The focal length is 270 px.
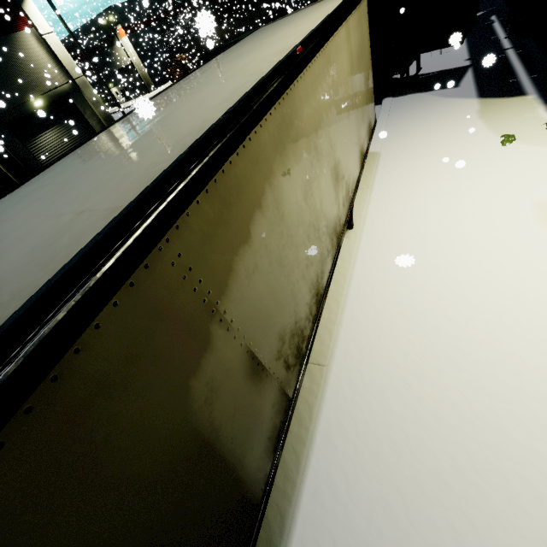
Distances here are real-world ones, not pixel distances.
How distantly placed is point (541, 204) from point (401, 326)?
3.68 metres

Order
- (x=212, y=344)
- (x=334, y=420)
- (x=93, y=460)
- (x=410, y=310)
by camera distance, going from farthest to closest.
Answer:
(x=410, y=310) > (x=334, y=420) > (x=212, y=344) > (x=93, y=460)

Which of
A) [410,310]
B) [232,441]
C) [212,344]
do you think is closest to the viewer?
[212,344]

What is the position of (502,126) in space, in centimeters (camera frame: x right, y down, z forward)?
(594, -381, 707)

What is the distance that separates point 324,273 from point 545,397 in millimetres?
2986

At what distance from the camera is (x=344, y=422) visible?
12.4ft

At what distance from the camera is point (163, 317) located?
1529 mm

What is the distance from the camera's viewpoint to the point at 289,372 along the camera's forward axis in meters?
3.07

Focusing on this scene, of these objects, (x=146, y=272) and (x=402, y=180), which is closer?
(x=146, y=272)

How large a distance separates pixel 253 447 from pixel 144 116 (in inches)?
126

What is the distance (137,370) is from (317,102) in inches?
143

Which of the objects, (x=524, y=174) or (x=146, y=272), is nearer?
(x=146, y=272)

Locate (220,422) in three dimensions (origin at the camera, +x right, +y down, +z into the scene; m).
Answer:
(-0.39, 1.10, 2.01)

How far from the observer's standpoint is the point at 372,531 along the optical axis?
298cm

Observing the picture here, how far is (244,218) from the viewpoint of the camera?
7.13ft

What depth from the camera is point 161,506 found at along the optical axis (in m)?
1.57

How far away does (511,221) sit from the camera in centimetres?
504

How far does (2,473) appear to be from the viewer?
0.95 meters

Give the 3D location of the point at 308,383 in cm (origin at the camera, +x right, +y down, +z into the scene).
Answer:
(54, 171, 425)

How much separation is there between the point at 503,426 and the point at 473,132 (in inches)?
292

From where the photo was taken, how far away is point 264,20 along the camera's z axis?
41.0 metres

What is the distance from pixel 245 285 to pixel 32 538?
5.41 feet
